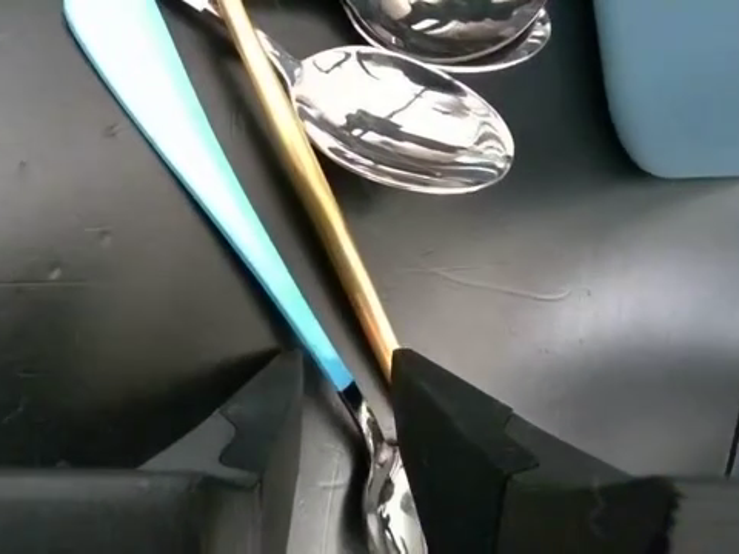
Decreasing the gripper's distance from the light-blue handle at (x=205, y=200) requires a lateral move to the left.
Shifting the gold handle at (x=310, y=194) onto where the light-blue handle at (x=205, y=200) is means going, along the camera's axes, 2.0 cm left, 0.2 cm down and 0.8 cm back.
